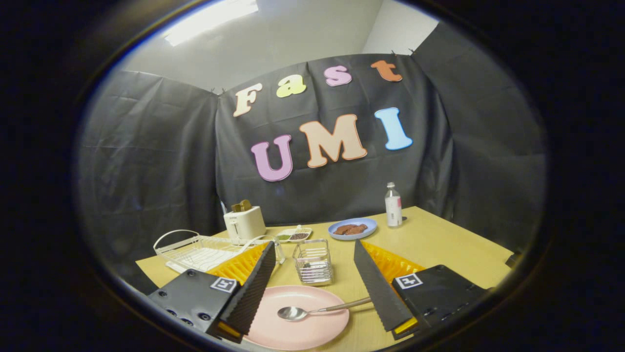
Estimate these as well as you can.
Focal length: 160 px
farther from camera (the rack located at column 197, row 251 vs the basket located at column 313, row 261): The rack.
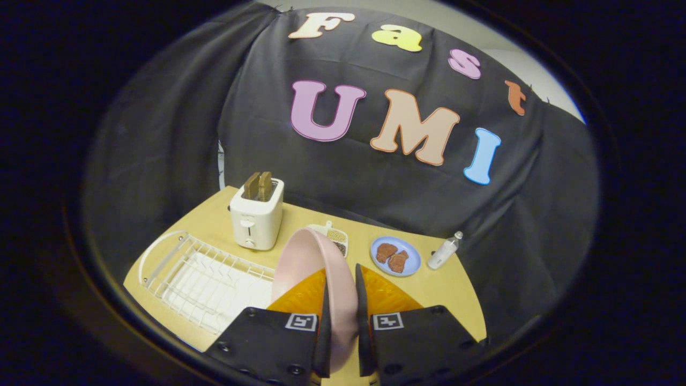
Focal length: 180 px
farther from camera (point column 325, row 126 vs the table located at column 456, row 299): Point column 325, row 126.
